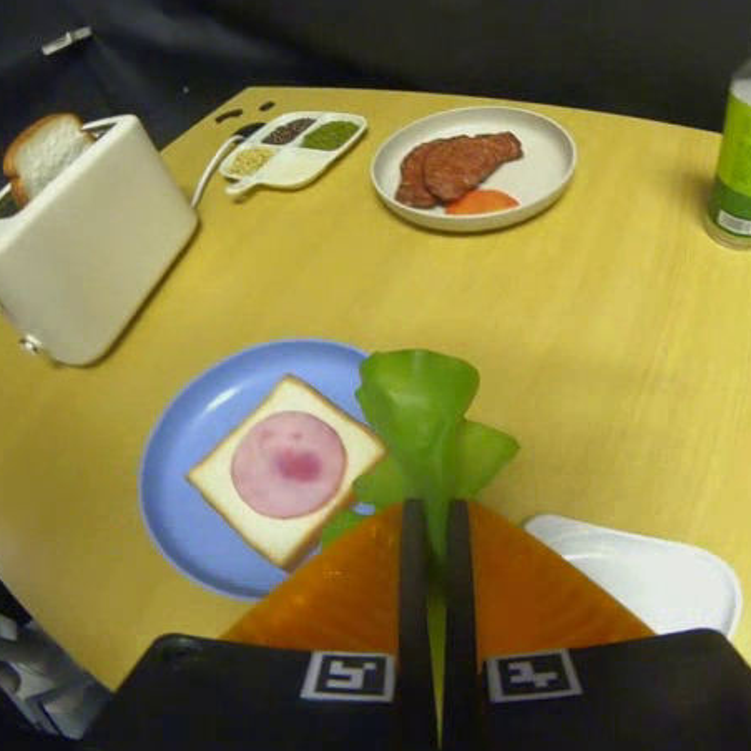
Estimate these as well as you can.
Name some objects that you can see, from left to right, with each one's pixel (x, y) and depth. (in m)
- toast slice: [45, 148]; 0.353 m
- blue plate: [178, 519]; 0.295 m
- white tray: [291, 165]; 0.572 m
- toast slice: [294, 462]; 0.303 m
- brown cooked meat: [444, 170]; 0.494 m
- white bowl: [544, 173]; 0.508 m

